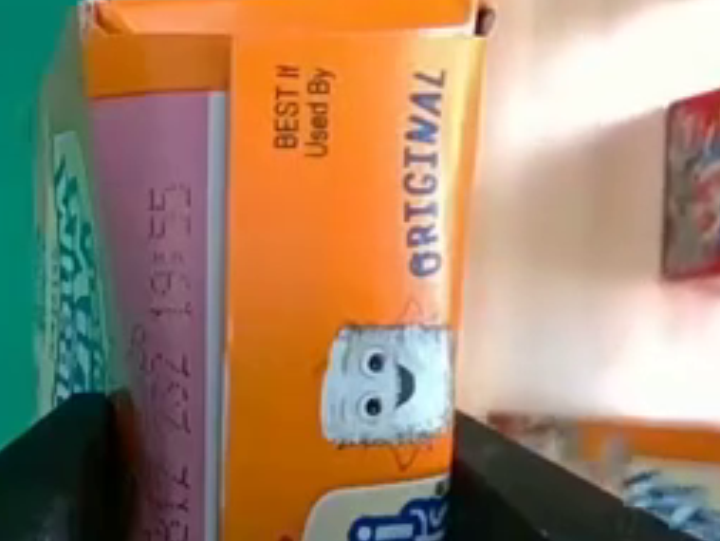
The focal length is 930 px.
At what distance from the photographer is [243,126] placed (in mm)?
79

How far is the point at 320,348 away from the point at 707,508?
19.6 centimetres

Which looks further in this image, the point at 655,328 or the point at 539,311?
the point at 655,328

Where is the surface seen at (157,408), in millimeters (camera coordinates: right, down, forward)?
(-18, 13, 83)

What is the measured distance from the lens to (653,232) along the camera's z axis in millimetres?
378

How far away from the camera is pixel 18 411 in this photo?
28.8 cm

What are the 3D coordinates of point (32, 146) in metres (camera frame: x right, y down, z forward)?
(-0.109, -0.042, 0.298)

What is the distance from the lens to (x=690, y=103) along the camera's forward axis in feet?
1.24

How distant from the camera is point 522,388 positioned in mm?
339

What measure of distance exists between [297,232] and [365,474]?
0.02 metres

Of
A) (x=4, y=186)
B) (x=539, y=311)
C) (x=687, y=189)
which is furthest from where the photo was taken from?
(x=687, y=189)

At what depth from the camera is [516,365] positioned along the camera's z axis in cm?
33.8

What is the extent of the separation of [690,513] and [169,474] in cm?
20.1

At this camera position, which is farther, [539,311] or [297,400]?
[539,311]

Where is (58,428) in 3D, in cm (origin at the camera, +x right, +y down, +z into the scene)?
(-3.0, 1.6, 9.0)

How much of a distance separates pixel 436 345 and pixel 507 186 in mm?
264

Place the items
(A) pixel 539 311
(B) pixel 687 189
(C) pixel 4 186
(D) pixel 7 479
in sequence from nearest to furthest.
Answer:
(D) pixel 7 479, (C) pixel 4 186, (A) pixel 539 311, (B) pixel 687 189

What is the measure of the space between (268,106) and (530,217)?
0.28 meters

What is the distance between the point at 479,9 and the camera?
0.284ft

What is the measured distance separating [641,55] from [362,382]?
33.1cm

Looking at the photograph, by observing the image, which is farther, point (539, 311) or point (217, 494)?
point (539, 311)

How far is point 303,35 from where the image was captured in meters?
0.08

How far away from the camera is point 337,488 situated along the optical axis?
0.08 m
